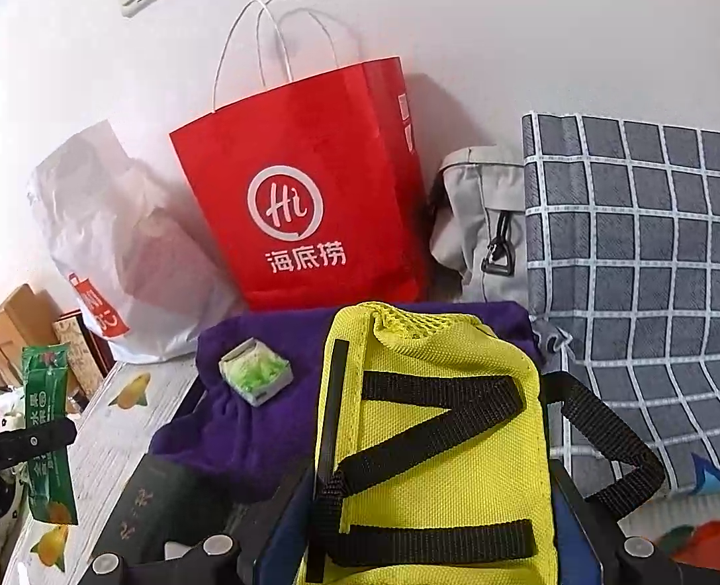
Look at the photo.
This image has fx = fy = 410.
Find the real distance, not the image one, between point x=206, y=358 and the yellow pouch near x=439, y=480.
Close to 15.4 inches.

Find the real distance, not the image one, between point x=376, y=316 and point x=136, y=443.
Close to 16.7 inches.

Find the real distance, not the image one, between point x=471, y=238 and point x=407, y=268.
Close to 2.9 inches.

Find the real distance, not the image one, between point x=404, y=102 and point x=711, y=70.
Close to 14.6 inches.

